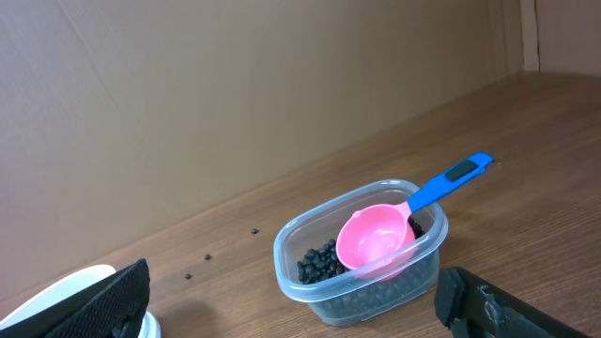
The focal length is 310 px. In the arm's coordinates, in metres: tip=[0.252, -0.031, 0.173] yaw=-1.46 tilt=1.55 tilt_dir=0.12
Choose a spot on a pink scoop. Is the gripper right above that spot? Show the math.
Pink scoop: pixel (376, 238)
Spot straight below the gripper: below the image
Error right in the image ≈ 0.024 m
Error up in the image ≈ 0.169 m
Image right, in the arm's axes = (cos(yaw), sin(yaw)) = (cos(-1.46), sin(-1.46)) = (0.111, -0.994)
Image up, in the arm's axes = (-sin(yaw), cos(yaw)) = (0.994, 0.111)
Move = error right · image right + error up · image up = 0.024 · (0.111, -0.994) + 0.169 · (0.994, 0.111) = (0.171, -0.005) m
New position = tip + move = (0.252, -0.031) + (0.171, -0.005) = (0.423, -0.036) m
Length of the move = √(0.171² + (-0.005)²) = 0.171 m
Lined up (within 0.02 m)? 0.171 ≥ 0.02, so no
